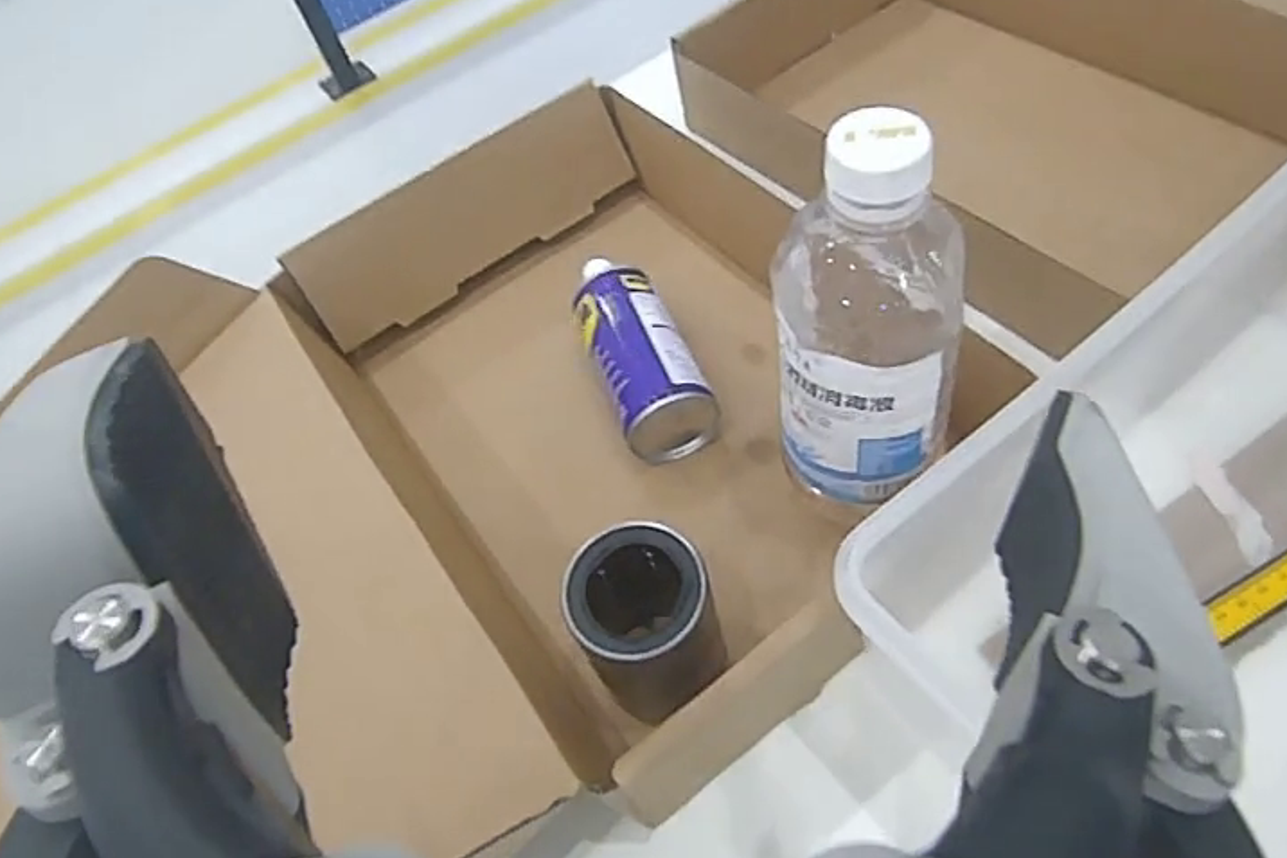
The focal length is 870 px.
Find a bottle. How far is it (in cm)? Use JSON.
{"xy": [872, 319], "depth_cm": 26.9}
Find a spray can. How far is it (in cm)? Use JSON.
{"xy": [646, 362], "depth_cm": 38.0}
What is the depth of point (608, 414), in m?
0.430
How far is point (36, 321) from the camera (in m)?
1.987
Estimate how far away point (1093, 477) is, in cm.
10.5
